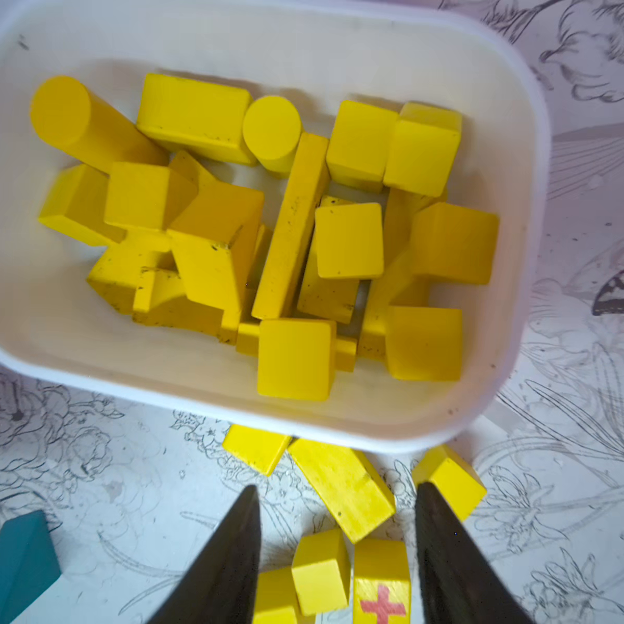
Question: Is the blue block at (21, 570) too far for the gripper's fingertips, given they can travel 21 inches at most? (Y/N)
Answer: N

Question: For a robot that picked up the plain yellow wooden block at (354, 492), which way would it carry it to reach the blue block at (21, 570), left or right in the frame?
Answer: left

